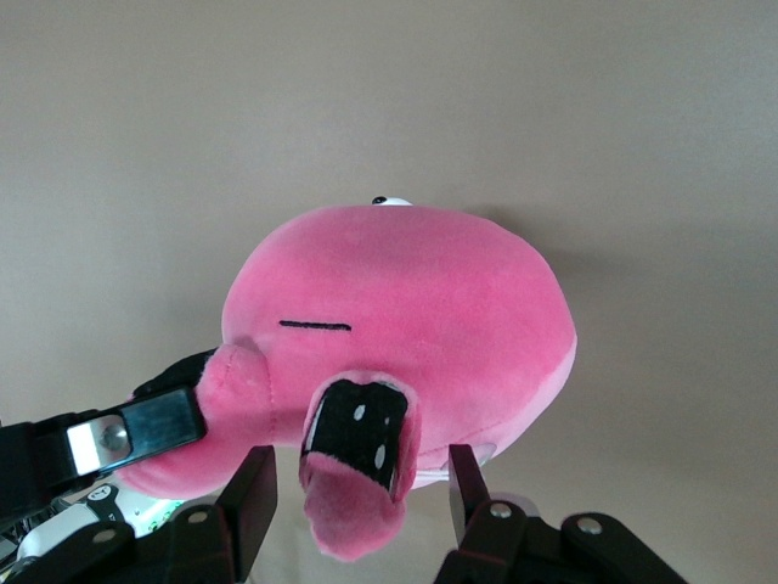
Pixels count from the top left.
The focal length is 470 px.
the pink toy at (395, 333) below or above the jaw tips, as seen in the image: above
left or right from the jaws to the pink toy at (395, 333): right
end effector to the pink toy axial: 0.7 inches
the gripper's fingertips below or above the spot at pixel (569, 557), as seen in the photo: above
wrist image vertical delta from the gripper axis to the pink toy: 1.7 inches up
